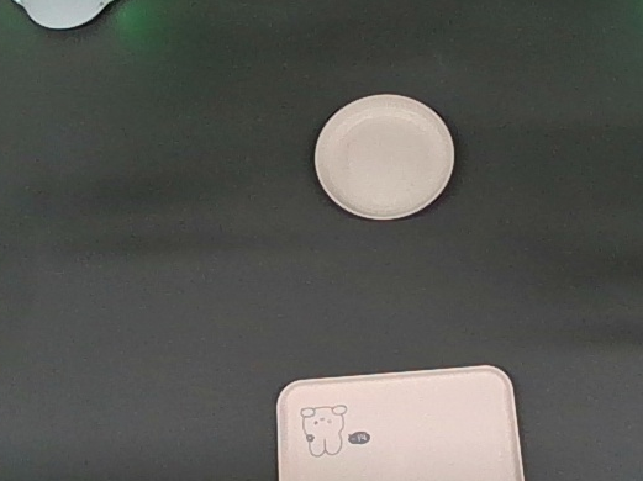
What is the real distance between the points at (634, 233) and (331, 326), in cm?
43.5
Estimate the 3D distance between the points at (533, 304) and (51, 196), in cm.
70.5
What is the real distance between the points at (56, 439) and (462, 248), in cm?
59.1
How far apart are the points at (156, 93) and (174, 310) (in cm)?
34.8
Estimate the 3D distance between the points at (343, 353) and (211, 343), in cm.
17.8
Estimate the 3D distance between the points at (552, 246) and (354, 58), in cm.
41.0
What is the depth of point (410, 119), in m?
1.176
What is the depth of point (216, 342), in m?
1.080
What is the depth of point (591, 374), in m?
1.043
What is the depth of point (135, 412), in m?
1.051
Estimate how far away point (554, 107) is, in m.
1.182
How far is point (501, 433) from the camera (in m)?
1.020
